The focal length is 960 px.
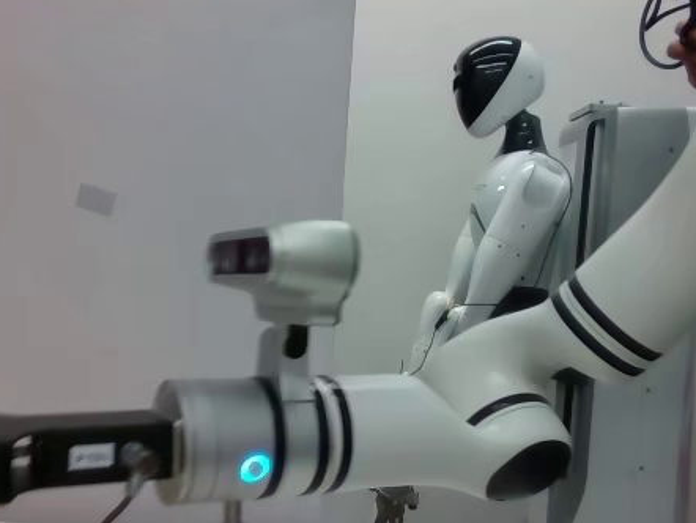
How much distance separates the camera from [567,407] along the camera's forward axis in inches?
77.62

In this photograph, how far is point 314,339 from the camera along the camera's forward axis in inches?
30.39

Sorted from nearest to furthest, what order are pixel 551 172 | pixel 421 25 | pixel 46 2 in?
pixel 46 2, pixel 551 172, pixel 421 25

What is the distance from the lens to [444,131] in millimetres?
2578

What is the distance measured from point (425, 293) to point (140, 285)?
1866mm

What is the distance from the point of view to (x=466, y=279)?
2027 mm

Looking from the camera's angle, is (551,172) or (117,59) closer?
(117,59)

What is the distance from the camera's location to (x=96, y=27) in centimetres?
76.3

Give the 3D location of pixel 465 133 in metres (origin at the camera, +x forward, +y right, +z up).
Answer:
(2.579, 0.312, 0.342)

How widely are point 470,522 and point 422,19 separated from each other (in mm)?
1307

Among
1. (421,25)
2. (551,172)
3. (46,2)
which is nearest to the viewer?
(46,2)

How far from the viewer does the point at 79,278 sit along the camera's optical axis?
77.4 centimetres

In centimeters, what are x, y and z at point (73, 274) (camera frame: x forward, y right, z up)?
(77.4, -22.3, -1.1)

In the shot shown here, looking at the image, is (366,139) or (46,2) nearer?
(46,2)

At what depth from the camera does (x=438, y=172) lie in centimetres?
258.2

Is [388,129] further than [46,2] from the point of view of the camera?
Yes

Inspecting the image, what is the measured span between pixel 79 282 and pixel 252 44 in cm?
23.7

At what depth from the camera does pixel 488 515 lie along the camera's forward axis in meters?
2.402

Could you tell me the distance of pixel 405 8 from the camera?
2.568 metres

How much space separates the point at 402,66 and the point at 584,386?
1.043 meters

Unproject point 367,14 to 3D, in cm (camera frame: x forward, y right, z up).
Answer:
(257.2, 5.1, 65.6)

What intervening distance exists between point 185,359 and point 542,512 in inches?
55.45

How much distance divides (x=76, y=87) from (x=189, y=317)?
0.674 feet
